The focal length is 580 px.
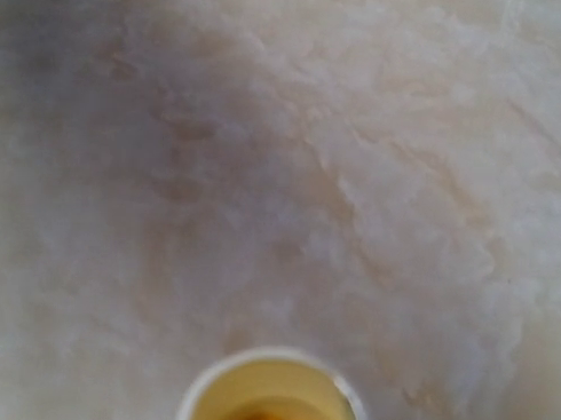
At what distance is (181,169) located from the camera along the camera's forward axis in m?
0.241

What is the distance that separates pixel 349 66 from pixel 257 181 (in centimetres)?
9.5

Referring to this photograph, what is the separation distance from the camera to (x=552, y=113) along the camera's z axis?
27.6cm

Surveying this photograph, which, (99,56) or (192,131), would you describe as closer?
(192,131)

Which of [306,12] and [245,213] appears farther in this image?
[306,12]

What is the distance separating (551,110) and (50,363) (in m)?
0.254

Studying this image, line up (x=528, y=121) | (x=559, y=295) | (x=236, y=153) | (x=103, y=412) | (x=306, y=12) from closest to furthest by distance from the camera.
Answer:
(x=103, y=412), (x=559, y=295), (x=236, y=153), (x=528, y=121), (x=306, y=12)

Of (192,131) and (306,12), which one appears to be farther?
(306,12)

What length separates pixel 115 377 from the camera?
178 millimetres

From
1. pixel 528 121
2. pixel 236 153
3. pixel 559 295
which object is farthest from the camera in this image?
pixel 528 121

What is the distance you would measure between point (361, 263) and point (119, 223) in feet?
0.305

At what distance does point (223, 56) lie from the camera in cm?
29.8

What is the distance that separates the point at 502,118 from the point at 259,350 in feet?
0.550

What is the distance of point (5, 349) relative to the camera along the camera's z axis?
0.182m

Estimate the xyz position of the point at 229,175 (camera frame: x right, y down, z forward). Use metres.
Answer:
(-0.021, -0.014, 0.240)

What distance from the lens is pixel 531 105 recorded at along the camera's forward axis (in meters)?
0.279

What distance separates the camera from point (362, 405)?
6.89 inches

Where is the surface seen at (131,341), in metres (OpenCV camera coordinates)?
(-0.049, 0.044, 0.187)

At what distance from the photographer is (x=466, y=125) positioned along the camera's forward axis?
0.267 m

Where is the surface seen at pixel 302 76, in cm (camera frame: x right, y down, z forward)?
(1.1, -6.7, 28.8)

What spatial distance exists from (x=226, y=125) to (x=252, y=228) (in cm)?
6.2

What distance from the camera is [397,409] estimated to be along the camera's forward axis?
0.174m

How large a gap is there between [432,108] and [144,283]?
0.159 metres
